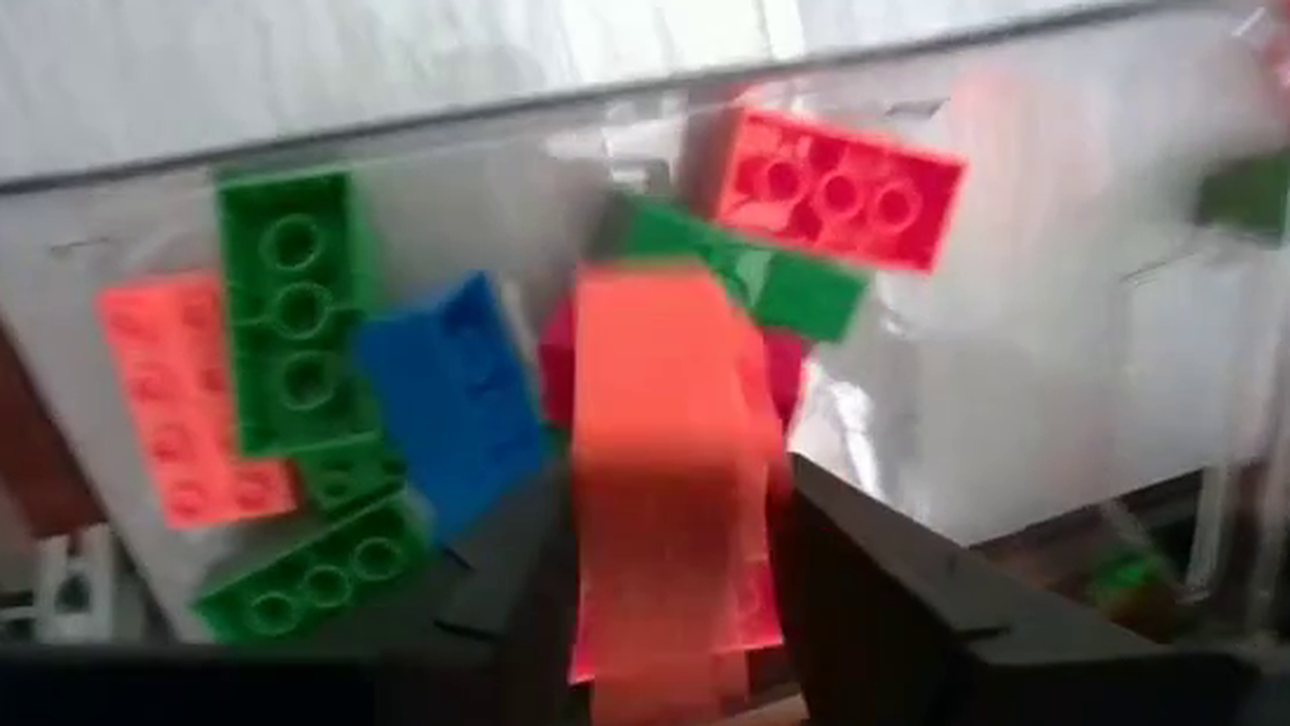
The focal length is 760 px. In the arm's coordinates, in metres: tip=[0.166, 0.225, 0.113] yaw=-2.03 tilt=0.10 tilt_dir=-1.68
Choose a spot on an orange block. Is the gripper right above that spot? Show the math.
Orange block: pixel (661, 483)
Going straight down, the gripper lands at: (687, 484)
Offset right in the image ~ -0.006 m
Offset up in the image ~ 0.009 m
Image right, in the arm's axes = (cos(yaw), sin(yaw)) = (cos(-2.03), sin(-2.03)) = (-0.443, -0.896)
Image up, in the arm's axes = (-sin(yaw), cos(yaw)) = (0.896, -0.443)
Move = offset right * image right + offset up * image up = -0.006 * (-0.443, -0.896) + 0.009 * (0.896, -0.443) = (0.011, 0.001) m
Target = tip + move = (0.166, 0.225) + (0.011, 0.001) = (0.177, 0.226) m
Distance to move = sqrt(0.011**2 + 0.001**2) = 0.011 m
Lined up (within 0.02 m)? 0.011 < 0.02, so yes
